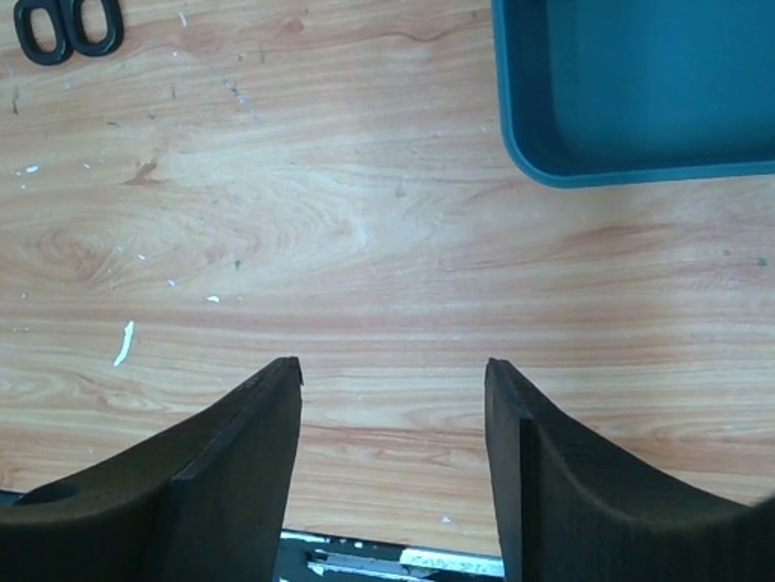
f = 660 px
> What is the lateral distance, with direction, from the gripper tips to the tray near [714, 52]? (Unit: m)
Just about 0.113 m right.
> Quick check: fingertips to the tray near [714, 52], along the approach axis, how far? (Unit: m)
The tray near [714, 52]: 0.134 m.
